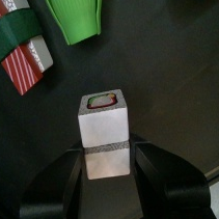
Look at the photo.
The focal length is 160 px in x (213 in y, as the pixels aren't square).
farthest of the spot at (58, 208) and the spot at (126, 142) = the spot at (126, 142)
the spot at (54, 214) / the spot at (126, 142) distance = 0.068 m
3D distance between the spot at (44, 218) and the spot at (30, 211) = 0.006 m
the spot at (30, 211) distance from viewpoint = 0.067 m
